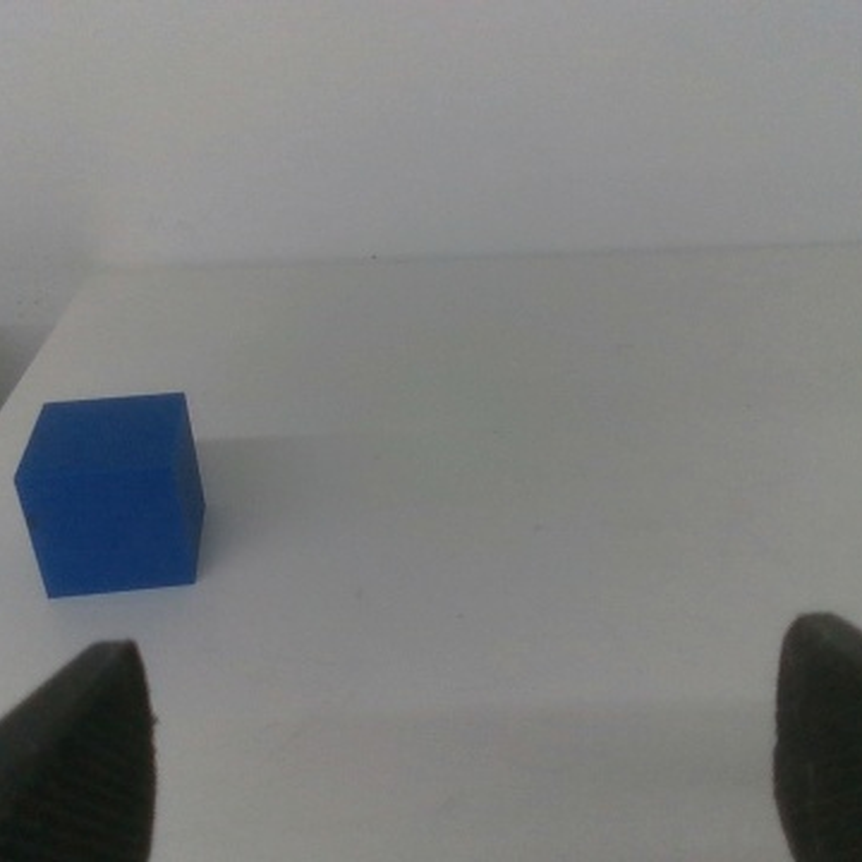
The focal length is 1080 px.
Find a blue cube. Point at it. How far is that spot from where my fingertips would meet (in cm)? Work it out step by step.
Where the fingertips would meet: at (482, 696), depth ≈ 11.9 cm
Blue cube: at (111, 492), depth ≈ 36.5 cm
Forward = object depth − fingertip depth = 36.5 − 11.9 = 24.6 cm
Right of the fingertips ≈ -11.7 cm
Down from the fingertips ≈ -1.0 cm
Straight-line distance = √(forward² + right² + down²) = √(24.6² + (-11.7)² + (-1.0)²) = 27.3 cm
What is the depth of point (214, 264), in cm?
63.6
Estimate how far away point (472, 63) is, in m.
0.575
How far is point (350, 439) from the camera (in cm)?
46.8
